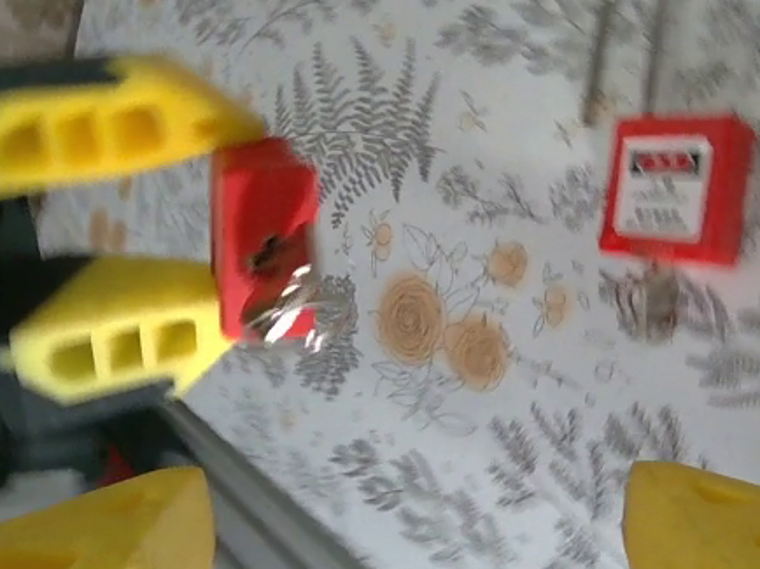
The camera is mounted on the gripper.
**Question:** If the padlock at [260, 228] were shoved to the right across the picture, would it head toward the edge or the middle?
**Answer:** the middle

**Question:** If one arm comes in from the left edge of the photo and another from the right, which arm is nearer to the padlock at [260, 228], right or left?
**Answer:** left

